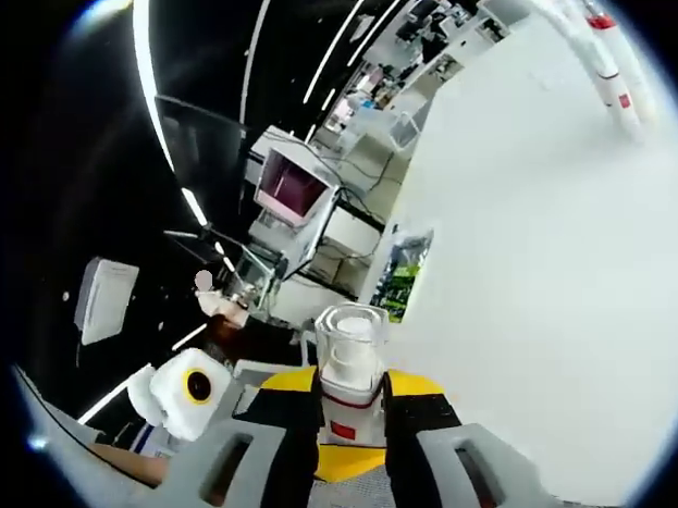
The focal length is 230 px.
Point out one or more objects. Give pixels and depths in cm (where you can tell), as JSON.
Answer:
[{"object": "tube", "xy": [605, 63]}, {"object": "packet", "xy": [401, 276], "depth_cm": 37.1}]

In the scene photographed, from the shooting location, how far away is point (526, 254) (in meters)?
0.173

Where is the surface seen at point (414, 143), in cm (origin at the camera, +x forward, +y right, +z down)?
(168.3, 61.0, -93.2)

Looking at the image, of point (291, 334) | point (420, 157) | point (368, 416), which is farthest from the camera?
point (291, 334)

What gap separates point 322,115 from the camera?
481.4cm

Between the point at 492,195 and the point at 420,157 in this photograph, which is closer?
the point at 492,195

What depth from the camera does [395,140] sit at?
1.775 m

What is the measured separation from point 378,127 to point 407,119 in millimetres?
363

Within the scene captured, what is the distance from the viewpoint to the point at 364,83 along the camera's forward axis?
4149 mm

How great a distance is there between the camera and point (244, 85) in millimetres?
2412

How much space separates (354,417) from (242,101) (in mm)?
3877

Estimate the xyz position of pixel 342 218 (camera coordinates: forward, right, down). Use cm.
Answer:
(196.7, 2.7, -30.9)

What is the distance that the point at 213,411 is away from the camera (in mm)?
116

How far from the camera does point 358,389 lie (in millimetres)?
91

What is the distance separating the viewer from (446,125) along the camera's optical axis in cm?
50.4

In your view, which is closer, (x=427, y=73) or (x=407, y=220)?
(x=407, y=220)

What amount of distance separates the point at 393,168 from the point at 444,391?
3.468m

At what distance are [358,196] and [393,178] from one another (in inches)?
45.98
